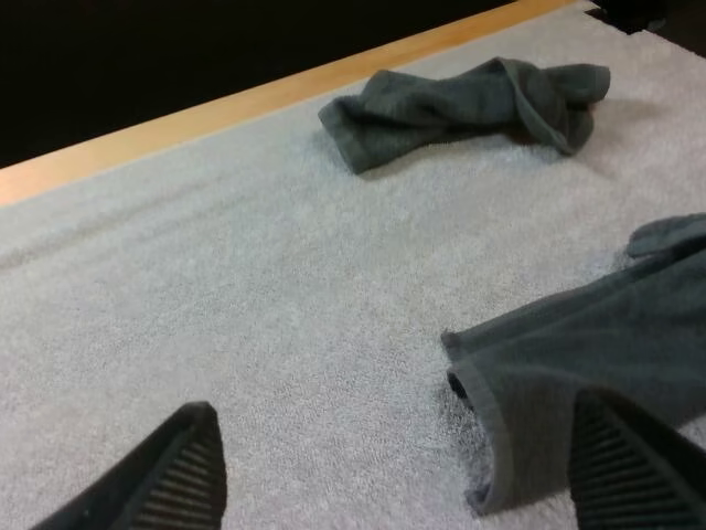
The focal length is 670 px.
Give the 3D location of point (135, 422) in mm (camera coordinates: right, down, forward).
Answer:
(-146, 92, 427)

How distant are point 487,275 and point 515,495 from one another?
0.579ft

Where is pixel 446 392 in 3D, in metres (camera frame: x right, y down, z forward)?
(0.052, 0.075, 0.436)

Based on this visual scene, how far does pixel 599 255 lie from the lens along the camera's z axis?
1.697 feet

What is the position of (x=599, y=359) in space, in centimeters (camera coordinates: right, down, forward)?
(14.8, 5.2, 42.8)

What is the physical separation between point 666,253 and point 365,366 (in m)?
0.238

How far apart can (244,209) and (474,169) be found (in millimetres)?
204

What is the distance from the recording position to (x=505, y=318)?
0.468m

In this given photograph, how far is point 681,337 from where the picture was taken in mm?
443

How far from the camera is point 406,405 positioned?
0.430 m

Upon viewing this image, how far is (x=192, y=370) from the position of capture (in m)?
0.454

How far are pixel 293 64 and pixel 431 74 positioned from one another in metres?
0.201

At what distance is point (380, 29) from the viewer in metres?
0.846

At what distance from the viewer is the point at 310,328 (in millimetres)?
476

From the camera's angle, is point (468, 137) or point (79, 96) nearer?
point (468, 137)

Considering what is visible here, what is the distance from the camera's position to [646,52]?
731mm

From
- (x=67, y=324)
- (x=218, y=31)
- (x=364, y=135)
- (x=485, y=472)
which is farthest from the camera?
(x=218, y=31)

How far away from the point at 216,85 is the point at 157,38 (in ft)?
0.271

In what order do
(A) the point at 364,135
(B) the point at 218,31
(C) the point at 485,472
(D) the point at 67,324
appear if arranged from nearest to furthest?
(C) the point at 485,472 < (D) the point at 67,324 < (A) the point at 364,135 < (B) the point at 218,31

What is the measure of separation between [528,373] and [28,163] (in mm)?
492

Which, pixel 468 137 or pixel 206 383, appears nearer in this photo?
pixel 206 383

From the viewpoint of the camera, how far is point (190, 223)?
0.556 metres

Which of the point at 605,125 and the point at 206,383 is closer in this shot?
the point at 206,383
